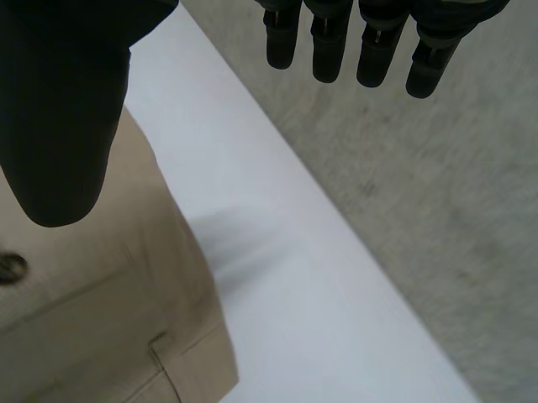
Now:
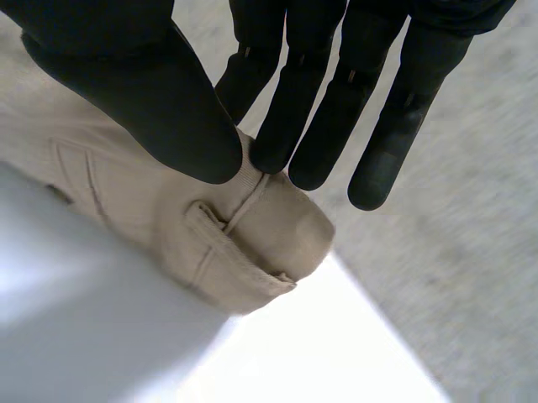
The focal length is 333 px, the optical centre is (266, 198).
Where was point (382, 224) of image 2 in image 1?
[413, 215]
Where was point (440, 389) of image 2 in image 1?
[465, 380]
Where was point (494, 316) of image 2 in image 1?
[528, 314]
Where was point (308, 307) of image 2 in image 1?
[326, 299]
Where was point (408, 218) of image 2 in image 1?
[440, 211]
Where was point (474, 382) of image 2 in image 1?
[502, 377]
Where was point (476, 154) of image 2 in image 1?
[519, 146]
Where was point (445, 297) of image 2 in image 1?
[476, 292]
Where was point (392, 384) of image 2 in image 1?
[408, 374]
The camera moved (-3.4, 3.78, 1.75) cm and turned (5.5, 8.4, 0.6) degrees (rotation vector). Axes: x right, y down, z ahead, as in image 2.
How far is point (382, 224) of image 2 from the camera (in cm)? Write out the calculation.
Same point in image 1: (413, 215)
Lens distortion: small
Corrected for the turn = (413, 215) rotated by (-5.5, -8.4, -0.6) degrees = (359, 244)
Disparity in x = 359 - 382 = -23 px
Pixels from centre = 359 - 266 = 93 px
Depth = (focal length · move right - pixels from centre · move ahead) / disparity = (333 · (-3.4) - 93 · 1.75) / (-23) = (-1132.2 - 162.75) / (-23) = -1294.95 / (-23) = 56.3 cm
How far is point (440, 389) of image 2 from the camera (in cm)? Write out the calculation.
Same point in image 1: (465, 380)
Lens distortion: small
Corrected for the turn = (465, 380) rotated by (-5.5, -8.4, -0.6) degrees = (415, 406)
Disparity in x = 415 - 440 = -25 px
Pixels from centre = 415 - 266 = 149 px
Depth = (focal length · move right - pixels from centre · move ahead) / disparity = (333 · (-3.4) - 149 · 1.75) / (-25) = (-1132.2 - 260.75) / (-25) = -1392.95 / (-25) = 55.7 cm
